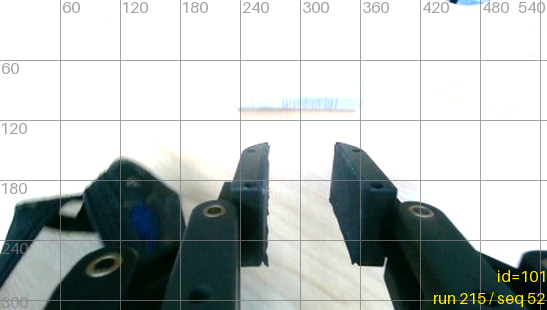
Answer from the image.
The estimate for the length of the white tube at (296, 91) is 8.8 centimetres.
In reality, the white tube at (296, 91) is 2.4 centimetres wide.
